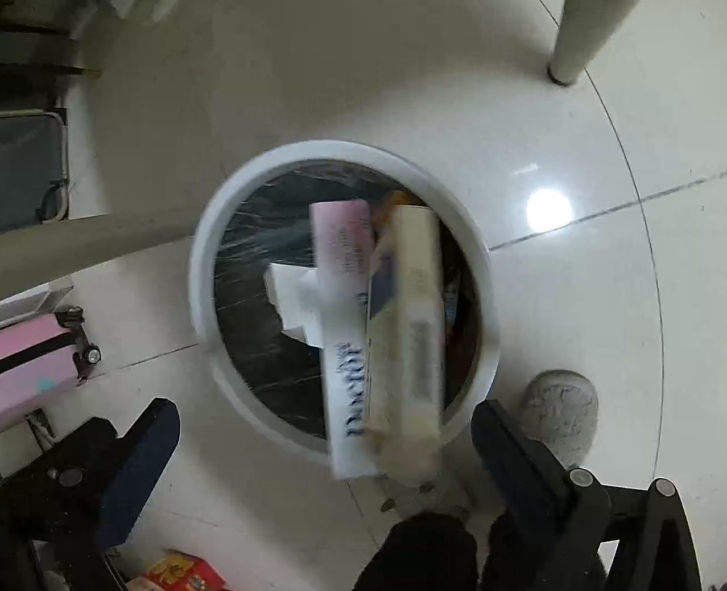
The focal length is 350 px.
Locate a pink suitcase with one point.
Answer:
(20,370)

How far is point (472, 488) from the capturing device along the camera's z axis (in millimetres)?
470

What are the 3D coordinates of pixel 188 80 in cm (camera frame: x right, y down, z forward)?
(-30.4, -39.7, 49.4)

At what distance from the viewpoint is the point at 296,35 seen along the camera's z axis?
40.8cm

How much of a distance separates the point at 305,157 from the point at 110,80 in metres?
0.86

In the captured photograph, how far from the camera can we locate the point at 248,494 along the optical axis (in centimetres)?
68.1

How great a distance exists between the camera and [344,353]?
202mm

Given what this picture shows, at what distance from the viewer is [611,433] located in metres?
0.38

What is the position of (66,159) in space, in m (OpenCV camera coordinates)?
(-0.889, -0.432, 0.725)

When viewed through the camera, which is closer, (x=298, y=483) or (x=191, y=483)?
(x=298, y=483)

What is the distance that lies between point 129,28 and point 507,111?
868 mm

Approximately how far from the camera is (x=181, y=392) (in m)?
0.68

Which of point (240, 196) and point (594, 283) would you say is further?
point (594, 283)

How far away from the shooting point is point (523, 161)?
35.7cm

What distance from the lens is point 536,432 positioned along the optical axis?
386mm

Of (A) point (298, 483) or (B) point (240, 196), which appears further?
(A) point (298, 483)

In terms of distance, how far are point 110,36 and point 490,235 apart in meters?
1.04
